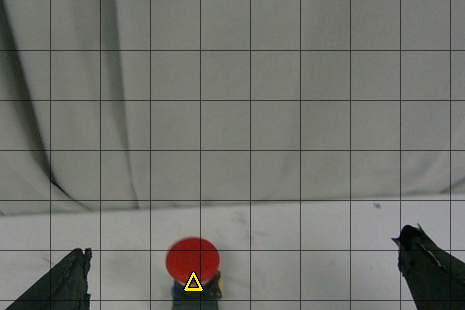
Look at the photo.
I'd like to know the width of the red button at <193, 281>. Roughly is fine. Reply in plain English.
For the red button at <193, 281>, the width is 0.04 metres.
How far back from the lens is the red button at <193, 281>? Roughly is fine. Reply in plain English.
The red button at <193, 281> appears at a camera distance of 0.26 metres.
